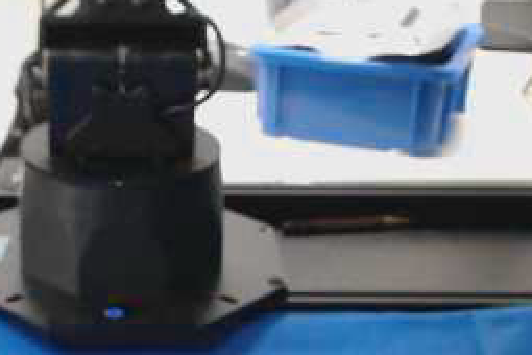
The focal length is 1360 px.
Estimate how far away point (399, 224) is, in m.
0.887
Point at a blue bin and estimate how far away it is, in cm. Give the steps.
Pixel: (374, 105)
Endpoints: (258, 108), (466, 88)
Size in the image = √((466 - 258)² + (108 - 88)²) = 209 px
Physical size ≈ 16.8 cm
Depth = focal length × physical size / size in the image = 1360 × 16.8 / 209 = 109.3 cm
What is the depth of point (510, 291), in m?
0.806
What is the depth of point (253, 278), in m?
0.774
